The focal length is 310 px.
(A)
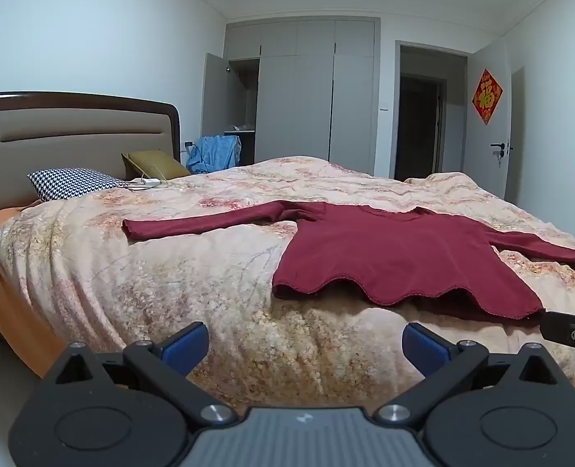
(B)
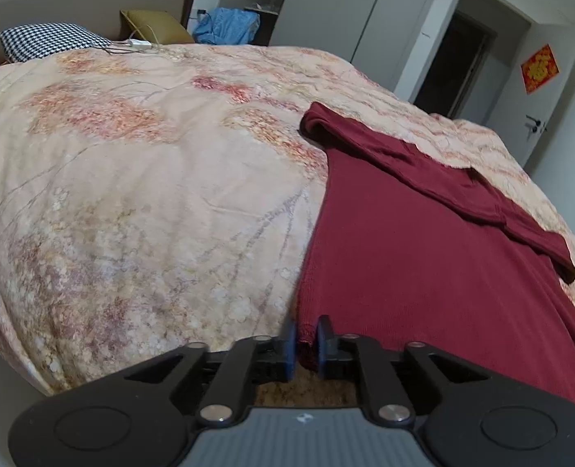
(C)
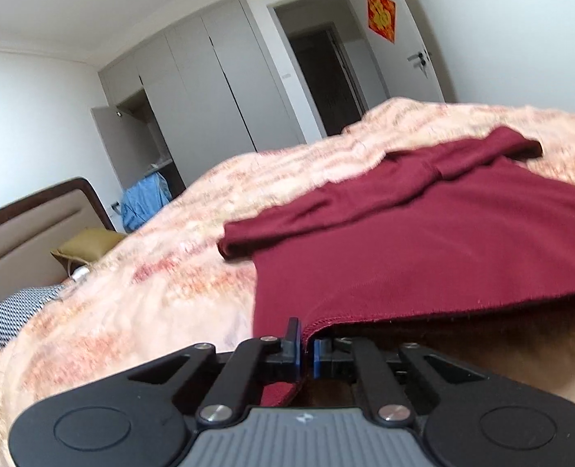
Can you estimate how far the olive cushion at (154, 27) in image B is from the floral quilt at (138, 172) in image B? Around 1.53 metres.
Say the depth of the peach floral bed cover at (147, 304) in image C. Around 0.40 metres.
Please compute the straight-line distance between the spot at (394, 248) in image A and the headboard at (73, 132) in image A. Around 1.72 metres.
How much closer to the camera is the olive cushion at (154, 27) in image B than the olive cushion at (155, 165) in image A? 0.56 metres.
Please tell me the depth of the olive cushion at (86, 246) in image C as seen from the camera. Around 1.44 metres.
